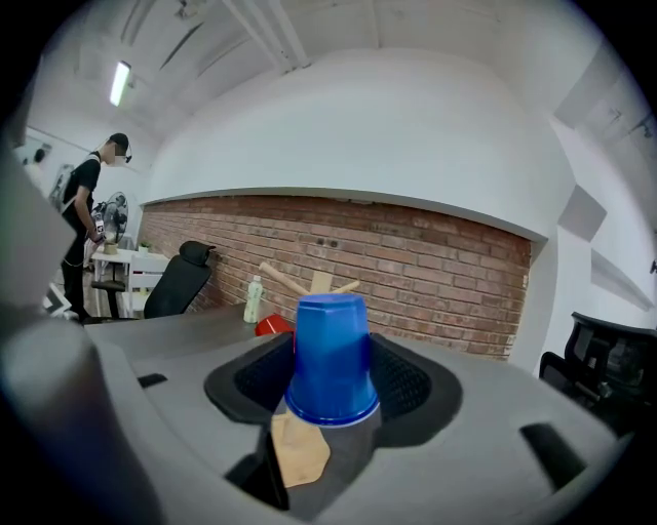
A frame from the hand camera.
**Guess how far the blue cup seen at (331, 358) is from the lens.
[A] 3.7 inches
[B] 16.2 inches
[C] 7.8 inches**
A

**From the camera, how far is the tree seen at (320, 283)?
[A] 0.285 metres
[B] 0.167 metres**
B

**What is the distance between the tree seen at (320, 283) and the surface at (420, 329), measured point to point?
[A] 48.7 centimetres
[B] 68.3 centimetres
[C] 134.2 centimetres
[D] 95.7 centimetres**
B

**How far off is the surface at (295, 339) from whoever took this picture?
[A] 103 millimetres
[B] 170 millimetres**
A

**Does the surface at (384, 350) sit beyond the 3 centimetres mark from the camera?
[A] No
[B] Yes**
B

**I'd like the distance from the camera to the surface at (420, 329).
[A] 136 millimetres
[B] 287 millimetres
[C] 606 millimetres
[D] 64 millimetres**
C

